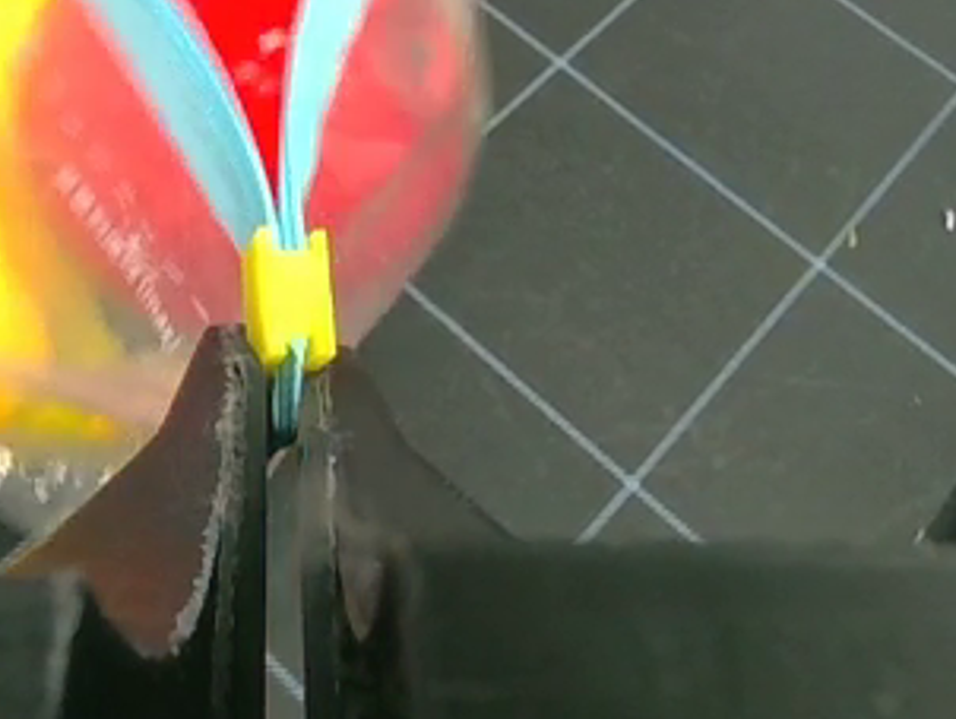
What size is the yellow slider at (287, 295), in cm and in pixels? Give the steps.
Real size ~ 1.3 cm
Opposite edges: (285, 250), (292, 367)
Size in the image = sqrt((292 - 285)**2 + (367 - 250)**2) = 117 px
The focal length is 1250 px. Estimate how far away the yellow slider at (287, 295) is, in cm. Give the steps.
Depth = focal length * real size / size in the image = 1250 * 1.3 / 117 = 13.9 cm
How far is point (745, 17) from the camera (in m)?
0.453
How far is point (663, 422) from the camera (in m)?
0.370
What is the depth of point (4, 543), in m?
0.334
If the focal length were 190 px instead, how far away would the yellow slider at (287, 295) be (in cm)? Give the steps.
Depth = focal length * real size / size in the image = 190 * 1.3 / 117 = 2.1 cm
